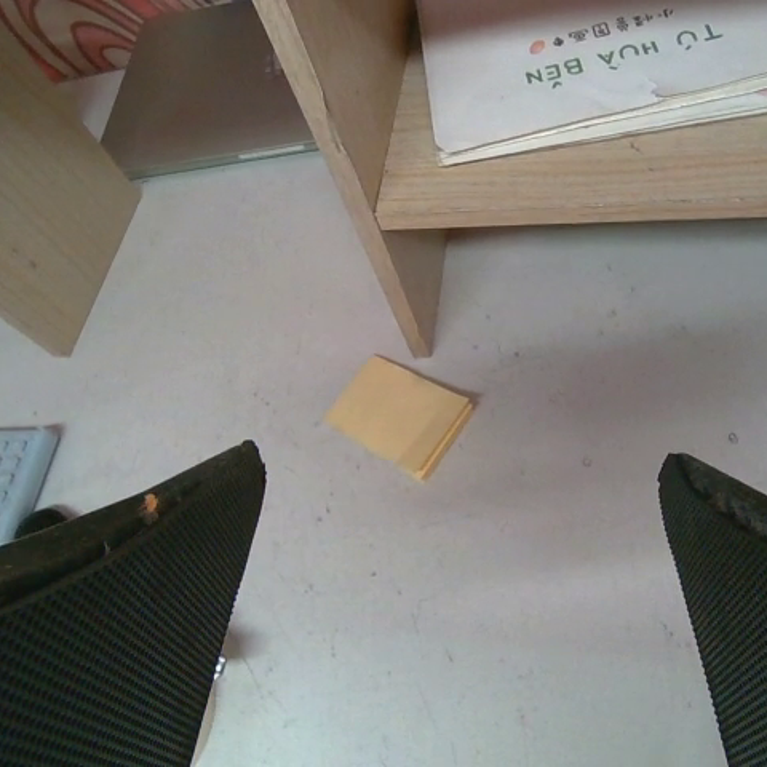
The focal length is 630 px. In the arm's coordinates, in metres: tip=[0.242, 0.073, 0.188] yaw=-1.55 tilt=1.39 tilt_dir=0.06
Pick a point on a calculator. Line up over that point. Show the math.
Calculator: at (2, 462)
Where the gripper would land: (525, 607)
Gap right in the image: about -0.308 m
Gap up in the image: about 0.083 m
Image right, in the arm's axes = (cos(yaw), sin(yaw)) = (cos(-1.55), sin(-1.55)) = (0.021, -1.000)
Image up, in the arm's axes = (-sin(yaw), cos(yaw)) = (1.000, 0.021)
Move = gap right * image right + gap up * image up = -0.308 * (0.021, -1.000) + 0.083 * (1.000, 0.021) = (0.077, 0.310) m
Target = tip + move = (0.242, 0.073) + (0.077, 0.310) = (0.319, 0.383) m
Distance to move = sqrt(0.077^2 + 0.310^2) = 0.319 m
Lined up already (within 0.02 m)? 0.319 >= 0.02, so no
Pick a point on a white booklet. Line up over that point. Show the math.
White booklet: at (539, 71)
Where the gripper would land: (525, 607)
Gap right in the image: about 0.023 m
Gap up in the image: about 0.202 m
Image right, in the arm's axes = (cos(yaw), sin(yaw)) = (cos(-1.55), sin(-1.55)) = (0.021, -1.000)
Image up, in the arm's axes = (-sin(yaw), cos(yaw)) = (1.000, 0.021)
Move = gap right * image right + gap up * image up = 0.023 * (0.021, -1.000) + 0.202 * (1.000, 0.021) = (0.202, -0.019) m
Target = tip + move = (0.242, 0.073) + (0.202, -0.019) = (0.444, 0.054) m
Distance to move = sqrt(0.202^2 + (-0.019)^2) = 0.203 m
Lined up already (within 0.02 m)? 0.203 >= 0.02, so no
